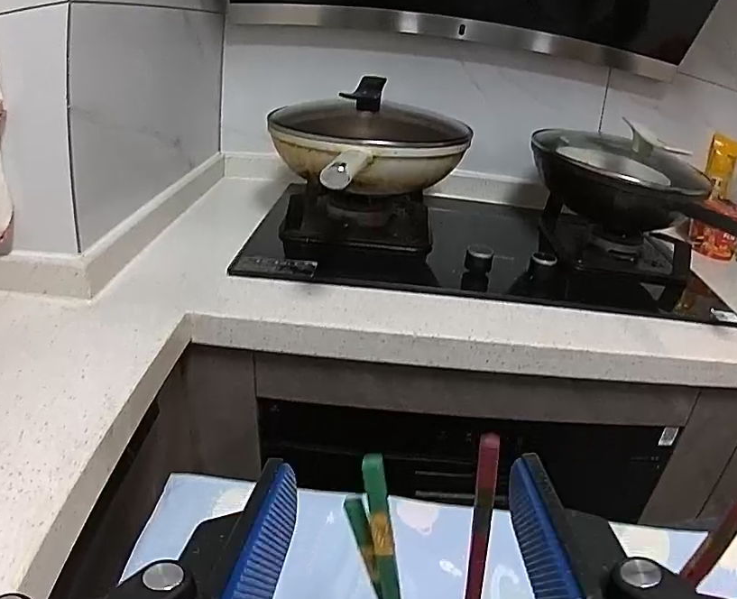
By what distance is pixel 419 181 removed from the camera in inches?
31.13

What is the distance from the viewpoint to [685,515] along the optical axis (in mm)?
765

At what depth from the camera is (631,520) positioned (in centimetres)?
77.0

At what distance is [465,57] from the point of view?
1.018 m

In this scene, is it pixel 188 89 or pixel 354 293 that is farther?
pixel 188 89

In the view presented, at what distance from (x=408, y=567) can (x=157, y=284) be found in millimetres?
470

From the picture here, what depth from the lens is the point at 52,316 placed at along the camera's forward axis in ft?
1.914

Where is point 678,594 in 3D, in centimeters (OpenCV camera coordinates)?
(4.5, 4.3, 6.4)

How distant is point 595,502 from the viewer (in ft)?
2.463

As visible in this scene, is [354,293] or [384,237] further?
[384,237]

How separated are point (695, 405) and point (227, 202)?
84.2 centimetres

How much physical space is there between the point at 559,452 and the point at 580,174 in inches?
16.10

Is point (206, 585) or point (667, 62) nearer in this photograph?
point (206, 585)

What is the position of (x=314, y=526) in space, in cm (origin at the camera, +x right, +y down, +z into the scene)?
(-4.5, 18.1, 41.9)

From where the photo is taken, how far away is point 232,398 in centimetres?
68.8

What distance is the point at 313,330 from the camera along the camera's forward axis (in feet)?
2.042

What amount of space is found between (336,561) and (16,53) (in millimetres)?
623
